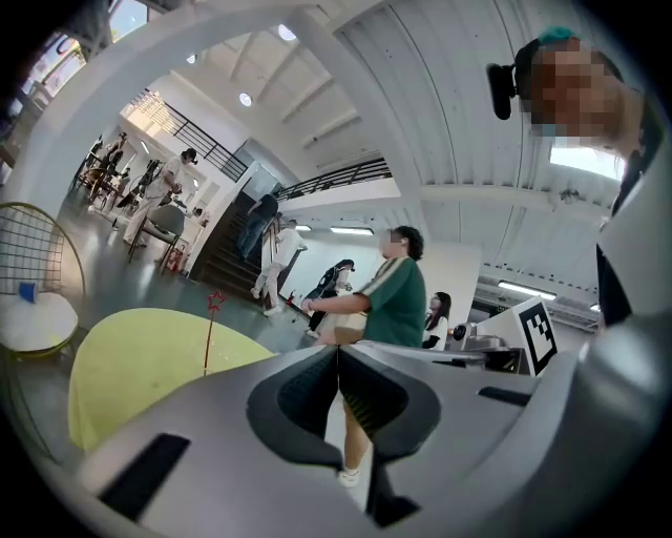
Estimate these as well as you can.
Of the spot at pixel (x=263, y=156) and the staircase seen at (x=226, y=253), the more remote from the camera is the spot at pixel (x=263, y=156).
Seen from the camera, of the spot at pixel (x=202, y=239) and the spot at pixel (x=251, y=142) the further one is the spot at pixel (x=251, y=142).
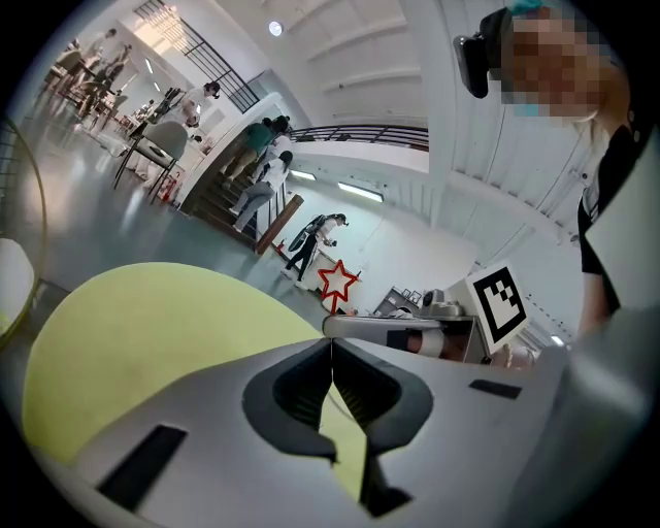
Of the spot at pixel (x=213, y=194) and the spot at pixel (x=461, y=175), the more remote from the camera is the spot at pixel (x=213, y=194).
Seen from the camera, of the spot at pixel (x=336, y=150) and the spot at pixel (x=320, y=131) the further one is the spot at pixel (x=320, y=131).
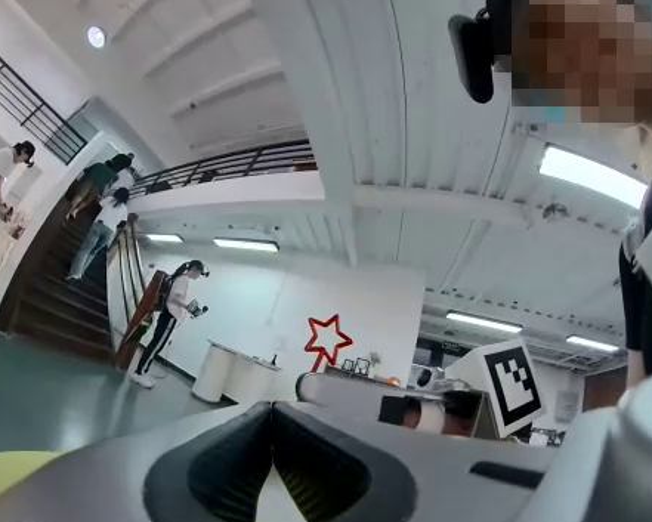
Of the spot at pixel (x=398, y=219) and the spot at pixel (x=442, y=317), the more remote from the camera is the spot at pixel (x=442, y=317).
Seen from the camera, of the spot at pixel (x=222, y=373) and the spot at pixel (x=129, y=132) the further one is the spot at pixel (x=129, y=132).
